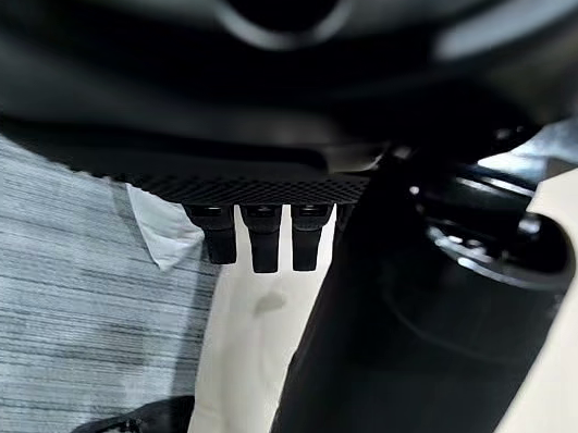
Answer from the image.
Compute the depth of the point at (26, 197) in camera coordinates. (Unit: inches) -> The point at (26, 197) sits about 24 inches away.
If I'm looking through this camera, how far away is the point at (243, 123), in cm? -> It's about 6 centimeters away.
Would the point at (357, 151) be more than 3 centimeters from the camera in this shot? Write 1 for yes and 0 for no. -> 1
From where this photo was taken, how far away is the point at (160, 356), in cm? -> The camera is 61 centimeters from the point at (160, 356).
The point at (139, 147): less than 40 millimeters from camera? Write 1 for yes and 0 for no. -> 0
